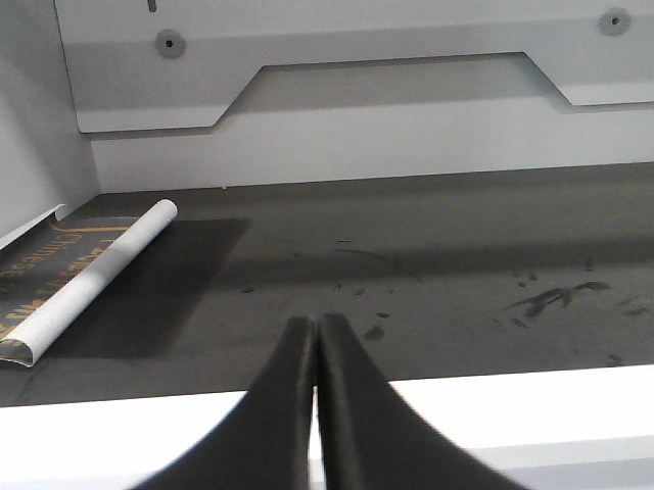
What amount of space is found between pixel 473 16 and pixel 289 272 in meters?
0.645

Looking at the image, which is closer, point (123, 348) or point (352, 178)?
point (123, 348)

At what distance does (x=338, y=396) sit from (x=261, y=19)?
0.944 metres

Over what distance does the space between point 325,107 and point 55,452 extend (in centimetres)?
80.2

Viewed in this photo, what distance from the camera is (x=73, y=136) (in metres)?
0.945

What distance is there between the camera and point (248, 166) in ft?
3.413

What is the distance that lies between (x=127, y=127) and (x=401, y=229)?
1.917 ft

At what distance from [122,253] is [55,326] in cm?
16.3

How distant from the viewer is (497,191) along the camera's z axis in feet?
2.957

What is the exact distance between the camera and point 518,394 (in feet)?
1.139

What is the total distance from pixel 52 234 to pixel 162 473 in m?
0.818

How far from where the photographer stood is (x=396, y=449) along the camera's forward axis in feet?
0.214

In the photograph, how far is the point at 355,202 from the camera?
886 millimetres

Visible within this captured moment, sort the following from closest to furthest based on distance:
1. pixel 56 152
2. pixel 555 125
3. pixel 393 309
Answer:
pixel 393 309, pixel 56 152, pixel 555 125

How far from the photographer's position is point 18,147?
767 mm

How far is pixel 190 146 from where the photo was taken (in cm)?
102.1

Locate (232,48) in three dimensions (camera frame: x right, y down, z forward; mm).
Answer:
(-153, -333, 940)

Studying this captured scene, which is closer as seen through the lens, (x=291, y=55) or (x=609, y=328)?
(x=609, y=328)

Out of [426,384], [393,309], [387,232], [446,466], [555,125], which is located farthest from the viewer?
[555,125]

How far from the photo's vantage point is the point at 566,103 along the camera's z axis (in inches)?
39.65

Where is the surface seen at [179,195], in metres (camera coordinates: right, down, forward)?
(-0.269, -0.061, 0.999)

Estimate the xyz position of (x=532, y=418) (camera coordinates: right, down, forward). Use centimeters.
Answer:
(14.3, 12.6, 32.9)

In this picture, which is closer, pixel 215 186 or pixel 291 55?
pixel 291 55
